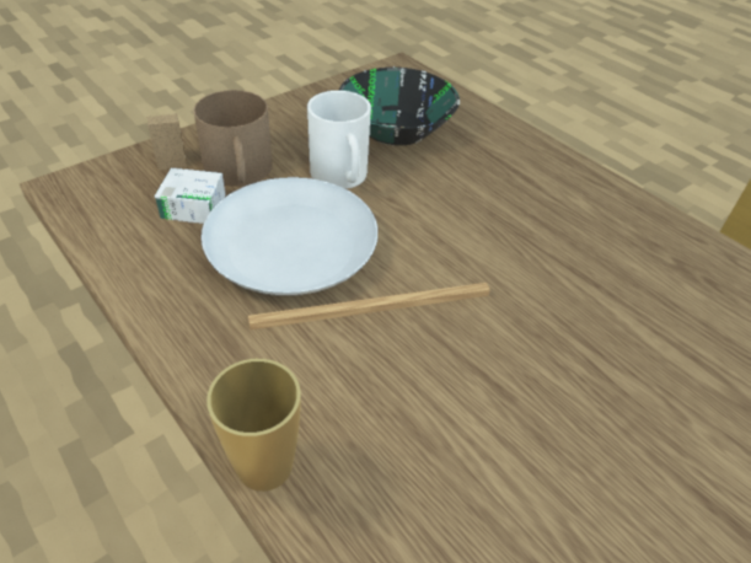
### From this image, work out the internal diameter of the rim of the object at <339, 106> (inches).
~2.9 inches

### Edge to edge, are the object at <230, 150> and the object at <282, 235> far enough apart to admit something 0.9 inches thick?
no

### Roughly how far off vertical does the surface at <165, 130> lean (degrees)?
~0 degrees

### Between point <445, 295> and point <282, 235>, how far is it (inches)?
~8.5 inches

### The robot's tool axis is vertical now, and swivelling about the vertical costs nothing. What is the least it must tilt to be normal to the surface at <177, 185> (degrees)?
~0 degrees

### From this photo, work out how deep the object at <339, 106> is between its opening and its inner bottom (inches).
~3.7 inches

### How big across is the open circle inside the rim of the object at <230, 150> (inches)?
~3.6 inches

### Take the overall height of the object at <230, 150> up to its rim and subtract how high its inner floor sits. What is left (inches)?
~3.4 inches

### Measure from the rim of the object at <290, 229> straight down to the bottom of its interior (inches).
~0.9 inches

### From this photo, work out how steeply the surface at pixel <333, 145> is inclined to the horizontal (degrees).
~89 degrees

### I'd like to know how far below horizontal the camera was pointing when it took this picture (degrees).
~45 degrees

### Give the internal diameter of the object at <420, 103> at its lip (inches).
~6.8 inches

